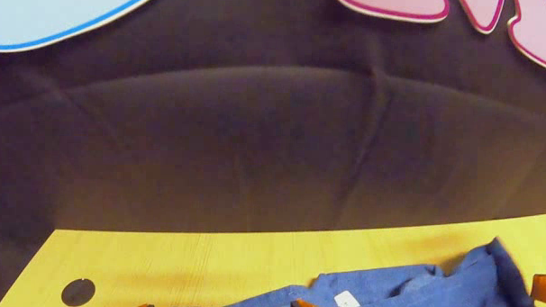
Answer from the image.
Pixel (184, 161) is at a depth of 30.5 centimetres.
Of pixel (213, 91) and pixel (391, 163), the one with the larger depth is pixel (391, 163).
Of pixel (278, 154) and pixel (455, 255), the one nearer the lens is pixel (278, 154).
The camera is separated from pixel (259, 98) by 26.8 centimetres.
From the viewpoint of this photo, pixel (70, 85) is 22.9 centimetres away.
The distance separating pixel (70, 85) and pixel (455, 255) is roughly 56.2 centimetres.
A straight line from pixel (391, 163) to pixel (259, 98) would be 17.7 centimetres long.
